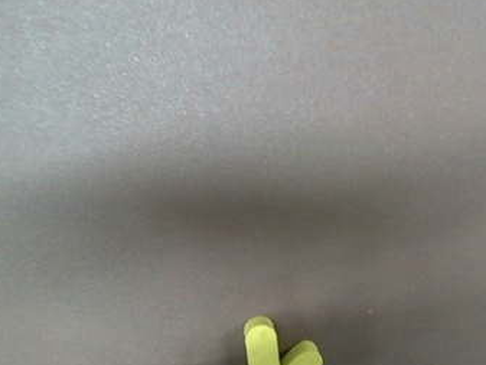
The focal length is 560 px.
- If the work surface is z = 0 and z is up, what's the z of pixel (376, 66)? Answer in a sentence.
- It's 0.000 metres up.
